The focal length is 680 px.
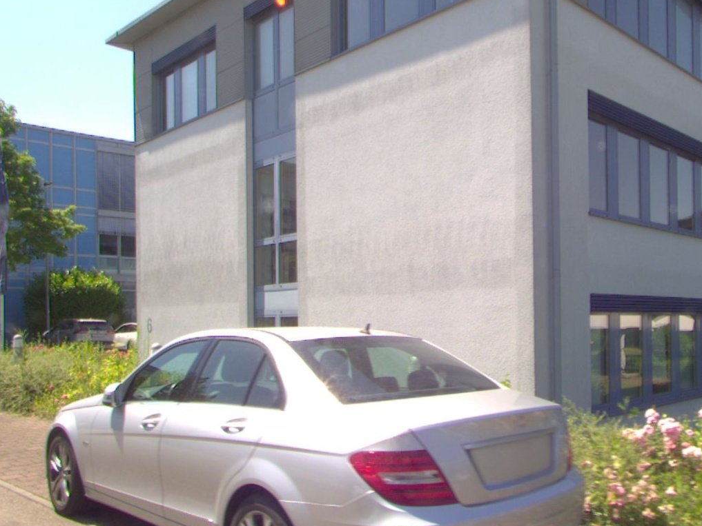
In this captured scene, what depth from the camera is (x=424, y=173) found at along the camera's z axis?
11.4m

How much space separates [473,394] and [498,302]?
658cm

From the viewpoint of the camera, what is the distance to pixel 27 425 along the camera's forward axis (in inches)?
389

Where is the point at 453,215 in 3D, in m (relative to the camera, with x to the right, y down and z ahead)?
(1.65, -0.73, 10.82)

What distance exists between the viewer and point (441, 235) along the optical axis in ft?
36.1

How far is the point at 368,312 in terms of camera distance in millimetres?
12343

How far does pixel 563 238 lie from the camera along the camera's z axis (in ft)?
33.1

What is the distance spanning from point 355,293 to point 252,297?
3648 mm

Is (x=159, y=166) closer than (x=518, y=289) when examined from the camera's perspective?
No

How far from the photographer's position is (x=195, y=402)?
12.9ft

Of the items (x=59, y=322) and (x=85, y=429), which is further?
(x=59, y=322)

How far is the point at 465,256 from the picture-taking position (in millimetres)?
10600

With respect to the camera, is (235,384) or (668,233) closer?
(235,384)

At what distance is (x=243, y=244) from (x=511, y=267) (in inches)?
294

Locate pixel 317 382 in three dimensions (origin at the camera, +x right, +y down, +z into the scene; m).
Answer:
(-0.17, 0.59, 3.45)

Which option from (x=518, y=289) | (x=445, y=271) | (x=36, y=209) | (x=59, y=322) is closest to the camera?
(x=518, y=289)

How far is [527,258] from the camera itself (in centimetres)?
967

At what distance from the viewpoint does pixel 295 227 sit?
1584cm

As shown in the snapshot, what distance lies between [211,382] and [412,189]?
7.85 metres

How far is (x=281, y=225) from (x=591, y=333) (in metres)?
7.12

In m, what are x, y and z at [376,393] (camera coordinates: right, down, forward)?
(0.13, 0.64, 3.44)

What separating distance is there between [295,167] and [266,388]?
12577 mm

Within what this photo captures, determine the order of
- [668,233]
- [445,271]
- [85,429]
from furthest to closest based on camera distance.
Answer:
[668,233] > [445,271] > [85,429]
